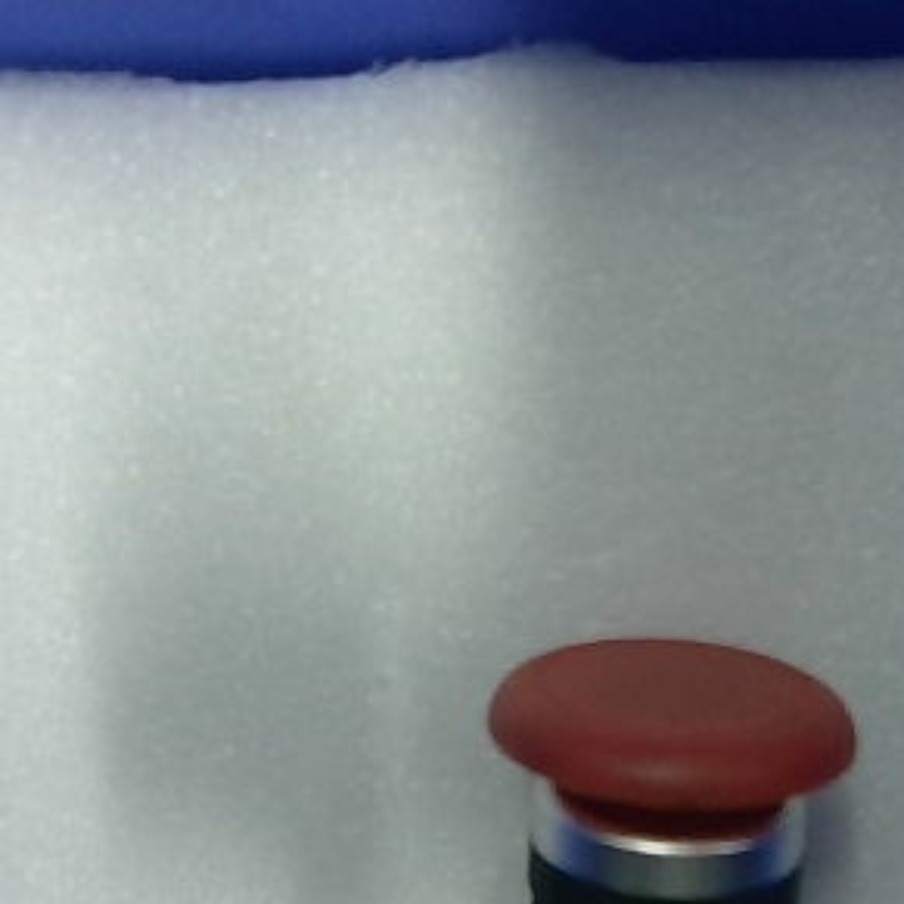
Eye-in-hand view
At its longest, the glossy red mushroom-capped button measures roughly thirty-seven millimetres.
